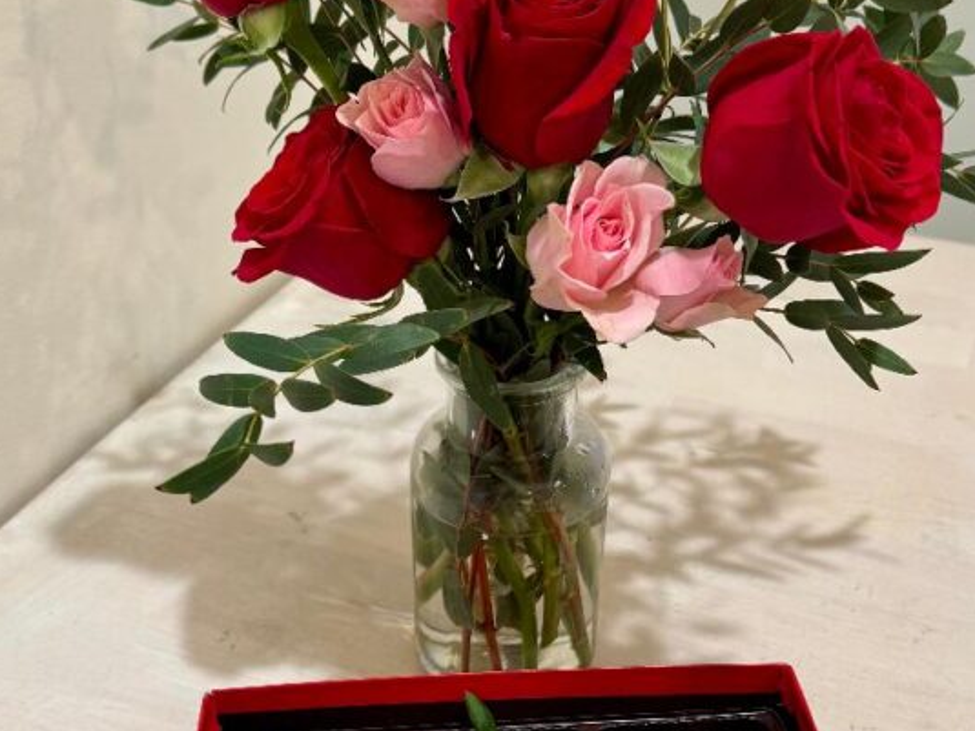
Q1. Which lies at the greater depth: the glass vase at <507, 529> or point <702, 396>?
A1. point <702, 396>

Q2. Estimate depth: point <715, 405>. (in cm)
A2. 118.6 cm

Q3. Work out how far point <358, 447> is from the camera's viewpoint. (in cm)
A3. 112.9 cm

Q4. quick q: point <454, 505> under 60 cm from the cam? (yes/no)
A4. no

